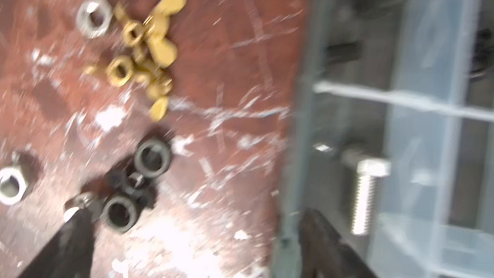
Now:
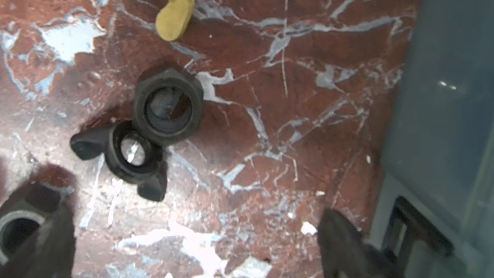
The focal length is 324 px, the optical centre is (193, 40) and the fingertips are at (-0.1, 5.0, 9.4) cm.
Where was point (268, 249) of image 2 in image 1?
[216, 246]
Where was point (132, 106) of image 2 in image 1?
[135, 157]
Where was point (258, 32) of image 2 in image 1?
[204, 116]
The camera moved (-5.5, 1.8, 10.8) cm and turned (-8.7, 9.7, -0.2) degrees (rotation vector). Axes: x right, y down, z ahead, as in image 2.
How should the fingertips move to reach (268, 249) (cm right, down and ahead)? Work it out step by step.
Same point in image 1: (216, 246)
Lens distortion: small
With the camera's turn undone = (216, 246) rotated by (8.7, -9.7, 0.2) degrees = (161, 183)
Shift in x = 161 − 268 = -107 px
Pixels from centre = 161 − 193 = -32 px
Depth = (focal length × move right − pixels from centre × move ahead) ÷ shift = (324 × (-5.5) − (-32) × 10.8) ÷ (-107) = (-1782 − (-345.6)) ÷ (-107) = -1436.4 ÷ (-107) = 13.4 cm
Right of the camera ≈ 3.1 cm
Down from the camera ≈ 8.1 cm
Offset = (right, down, depth) − fingertips = (3.1, 8.1, 13.4) − (-0.1, 5.0, 9.4) = (3.2, 3.1, 4.0) cm
Would closing now pinch that exact spot? no
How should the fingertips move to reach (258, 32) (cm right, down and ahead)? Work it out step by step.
Same point in image 1: (204, 116)
Lens distortion: small
With the camera's turn undone = (204, 116) rotated by (8.7, -9.7, 0.2) degrees = (149, 66)
Shift in x = 149 − 258 = -109 px
Pixels from centre = 149 − 193 = -44 px
Depth = (focal length × move right − pixels from centre × move ahead) ÷ shift = (324 × (-5.5) − (-44) × 10.8) ÷ (-109) = (-1782 − (-475.2)) ÷ (-109) = -1306.8 ÷ (-109) = 12.0 cm
Right of the camera = (x − centre x) × depth ÷ focal length = (258 − 193) × 12.0 ÷ 324 = 2.4 cm
Down from the camera = (y − centre y) × depth ÷ focal length = (32 − 40) × 12.0 ÷ 324 = -0.3 cm
Offset = (right, down, depth) − fingertips = (2.4, -0.3, 12.0) − (-0.1, 5.0, 9.4) = (2.5, -5.3, 2.6) cm
Would closing now pinch that exact spot? no
